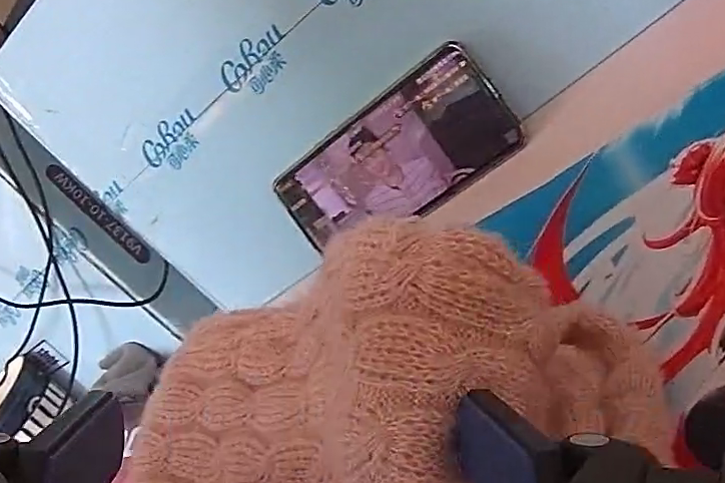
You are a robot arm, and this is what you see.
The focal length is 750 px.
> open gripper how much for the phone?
3.0 inches
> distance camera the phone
17.6 inches
